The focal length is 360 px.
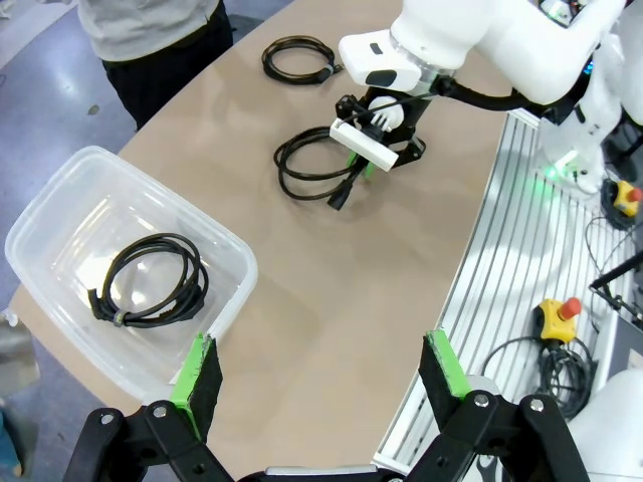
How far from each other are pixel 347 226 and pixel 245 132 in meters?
0.247

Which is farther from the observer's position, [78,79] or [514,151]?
[78,79]

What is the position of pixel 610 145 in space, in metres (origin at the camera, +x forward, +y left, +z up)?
(2.017, -2.173, 0.774)

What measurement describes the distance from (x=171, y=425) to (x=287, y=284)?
41.7cm

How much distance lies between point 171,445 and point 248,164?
0.539 metres

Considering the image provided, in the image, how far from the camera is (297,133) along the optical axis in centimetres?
61.3

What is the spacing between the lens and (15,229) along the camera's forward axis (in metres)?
0.374

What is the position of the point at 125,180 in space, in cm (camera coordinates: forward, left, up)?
(44.3, 26.5, 9.3)

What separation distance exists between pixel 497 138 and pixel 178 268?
643 mm

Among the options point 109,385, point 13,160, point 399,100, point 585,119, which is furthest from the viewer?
point 13,160

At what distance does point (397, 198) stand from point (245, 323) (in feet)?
1.005

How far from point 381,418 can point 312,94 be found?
568mm

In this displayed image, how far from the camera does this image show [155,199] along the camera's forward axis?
42.7 cm

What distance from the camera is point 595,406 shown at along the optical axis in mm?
296

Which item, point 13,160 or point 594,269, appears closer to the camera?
point 594,269

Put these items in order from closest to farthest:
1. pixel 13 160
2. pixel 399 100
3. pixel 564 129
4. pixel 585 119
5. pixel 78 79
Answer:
pixel 399 100, pixel 585 119, pixel 564 129, pixel 13 160, pixel 78 79

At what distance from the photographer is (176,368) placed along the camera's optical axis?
435mm

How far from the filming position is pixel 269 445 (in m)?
0.414

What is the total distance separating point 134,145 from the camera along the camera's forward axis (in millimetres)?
577

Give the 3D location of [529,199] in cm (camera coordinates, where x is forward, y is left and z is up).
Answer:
(79.5, -52.2, 12.2)

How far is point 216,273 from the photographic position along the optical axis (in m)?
0.492

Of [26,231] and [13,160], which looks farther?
[13,160]

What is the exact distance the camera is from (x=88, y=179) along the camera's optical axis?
18.05 inches
